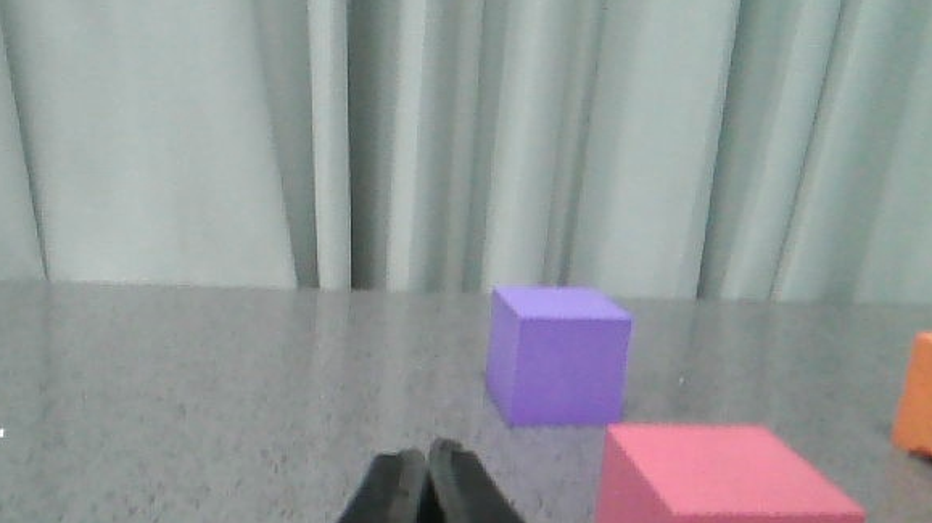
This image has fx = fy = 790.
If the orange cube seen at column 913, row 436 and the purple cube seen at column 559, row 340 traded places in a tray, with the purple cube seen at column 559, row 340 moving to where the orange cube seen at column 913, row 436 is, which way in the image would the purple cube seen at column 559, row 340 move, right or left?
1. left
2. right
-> 2
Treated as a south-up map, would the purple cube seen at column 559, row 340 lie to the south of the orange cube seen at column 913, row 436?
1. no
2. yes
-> 2
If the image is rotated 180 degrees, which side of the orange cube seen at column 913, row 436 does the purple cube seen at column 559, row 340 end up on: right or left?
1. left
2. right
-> 2
